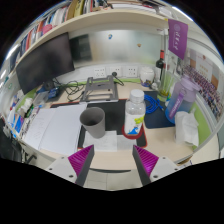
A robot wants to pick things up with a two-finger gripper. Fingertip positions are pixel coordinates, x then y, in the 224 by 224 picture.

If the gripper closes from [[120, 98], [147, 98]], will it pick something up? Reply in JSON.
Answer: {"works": true}

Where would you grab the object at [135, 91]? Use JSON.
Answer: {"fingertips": [[121, 104], [150, 101]]}

